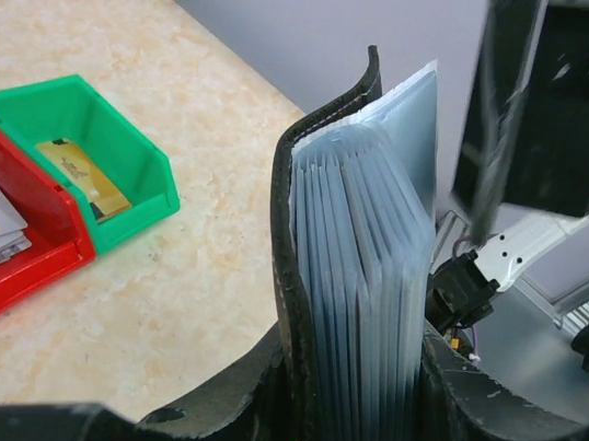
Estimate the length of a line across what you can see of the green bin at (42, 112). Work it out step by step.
True size ≈ 18.6 cm
Edges: (31, 84), (149, 225)
Size in the image = √((149 - 31)² + (225 - 84)²) = 184 px
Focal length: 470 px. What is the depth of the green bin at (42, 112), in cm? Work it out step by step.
Depth = focal length × true size / size in the image = 470 × 18.6 / 184 = 47.5 cm
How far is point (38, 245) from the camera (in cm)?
47.3
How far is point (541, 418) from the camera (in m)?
0.069
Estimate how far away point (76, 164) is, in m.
0.544
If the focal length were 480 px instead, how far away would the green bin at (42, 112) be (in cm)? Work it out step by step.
Depth = focal length × true size / size in the image = 480 × 18.6 / 184 = 48.5 cm
